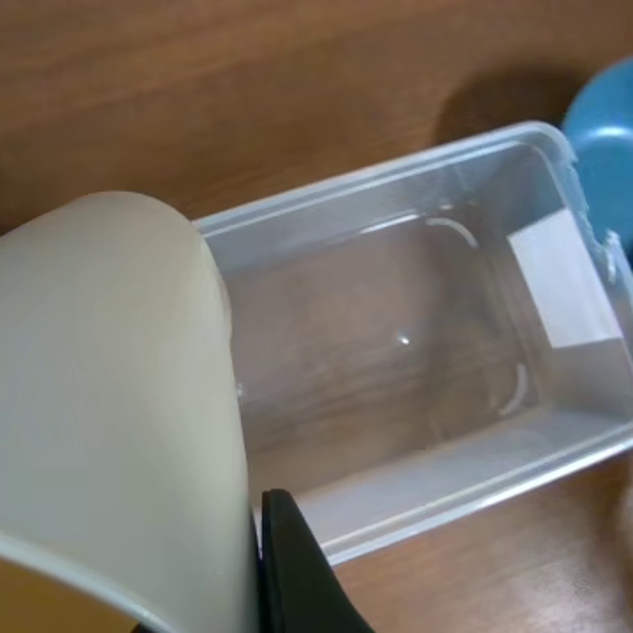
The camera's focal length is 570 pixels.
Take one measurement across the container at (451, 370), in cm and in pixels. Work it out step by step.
Physical size ≈ 18.5 cm
Edges: (370, 167), (483, 506)
Size in pixels = √((483 - 370)² + (506 - 167)²) = 357 px
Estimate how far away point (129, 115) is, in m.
0.412
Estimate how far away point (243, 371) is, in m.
0.390
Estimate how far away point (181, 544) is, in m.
0.067
